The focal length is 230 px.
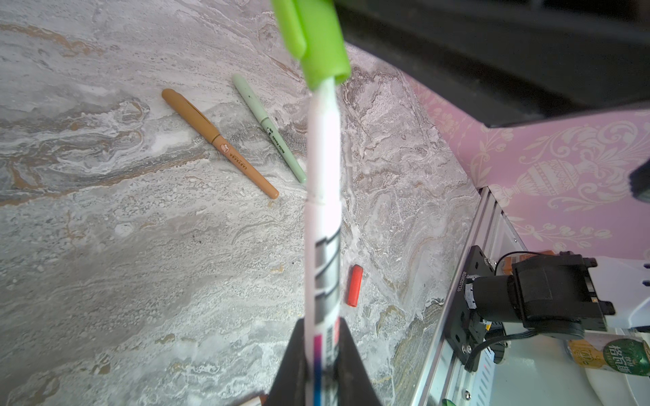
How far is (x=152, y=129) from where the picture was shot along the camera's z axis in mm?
205

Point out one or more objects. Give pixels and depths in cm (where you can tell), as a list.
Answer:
- tan pen [217, 141]: 22.3 cm
- pale green pen [269, 127]: 26.4 cm
- white pen [324, 210]
- bright green cap [317, 38]

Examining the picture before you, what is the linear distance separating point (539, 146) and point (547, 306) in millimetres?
366

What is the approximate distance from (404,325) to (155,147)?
13.03 inches

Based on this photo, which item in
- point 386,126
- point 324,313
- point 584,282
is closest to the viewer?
point 324,313

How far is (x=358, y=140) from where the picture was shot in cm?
36.1

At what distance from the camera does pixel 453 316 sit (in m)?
0.337

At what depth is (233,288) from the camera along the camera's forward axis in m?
0.199

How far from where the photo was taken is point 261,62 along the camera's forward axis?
301mm

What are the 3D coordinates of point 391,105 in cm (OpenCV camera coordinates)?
(13.6, -17.4, 45.0)

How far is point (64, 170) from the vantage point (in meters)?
0.165

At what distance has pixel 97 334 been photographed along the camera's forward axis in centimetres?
14.8

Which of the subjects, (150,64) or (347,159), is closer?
(150,64)

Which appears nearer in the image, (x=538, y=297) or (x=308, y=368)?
(x=308, y=368)

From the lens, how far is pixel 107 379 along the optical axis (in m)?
0.145

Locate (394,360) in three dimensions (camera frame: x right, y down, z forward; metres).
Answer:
(0.084, 0.176, 0.267)

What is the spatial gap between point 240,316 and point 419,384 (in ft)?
0.769

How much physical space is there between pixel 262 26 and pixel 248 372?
389 millimetres
